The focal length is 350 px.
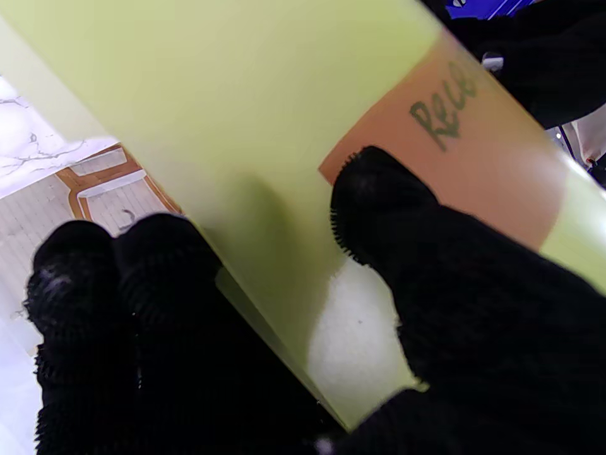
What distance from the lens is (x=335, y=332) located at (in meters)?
0.119

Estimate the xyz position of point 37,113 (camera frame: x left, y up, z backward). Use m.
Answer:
(0.228, 0.098, -0.274)

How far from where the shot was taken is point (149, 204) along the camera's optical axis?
615 mm

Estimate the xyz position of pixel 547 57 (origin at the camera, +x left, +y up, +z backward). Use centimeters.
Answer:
(-12.9, 9.0, -19.6)

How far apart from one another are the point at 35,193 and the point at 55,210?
0.036 m

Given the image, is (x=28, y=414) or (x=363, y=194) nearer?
(x=363, y=194)

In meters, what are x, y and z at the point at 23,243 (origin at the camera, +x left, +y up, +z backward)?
(0.416, -0.024, -0.470)

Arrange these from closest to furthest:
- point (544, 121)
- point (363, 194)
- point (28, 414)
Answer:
point (363, 194)
point (544, 121)
point (28, 414)

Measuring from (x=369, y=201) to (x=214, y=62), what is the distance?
0.078 metres

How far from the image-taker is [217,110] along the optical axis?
0.386 feet

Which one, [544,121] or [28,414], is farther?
[28,414]

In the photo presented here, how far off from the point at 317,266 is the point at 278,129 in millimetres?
50

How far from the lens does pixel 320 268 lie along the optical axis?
0.119 metres

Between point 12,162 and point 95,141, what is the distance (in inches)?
3.77

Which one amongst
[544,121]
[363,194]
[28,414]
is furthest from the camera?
[28,414]

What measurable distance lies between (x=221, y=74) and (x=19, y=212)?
526mm

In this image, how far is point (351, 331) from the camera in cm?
12.0

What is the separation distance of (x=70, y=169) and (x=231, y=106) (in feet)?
1.793

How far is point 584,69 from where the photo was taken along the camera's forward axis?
0.671ft

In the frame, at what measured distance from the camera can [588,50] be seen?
20.6cm

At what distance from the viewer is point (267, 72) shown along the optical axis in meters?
0.125

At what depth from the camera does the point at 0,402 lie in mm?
413
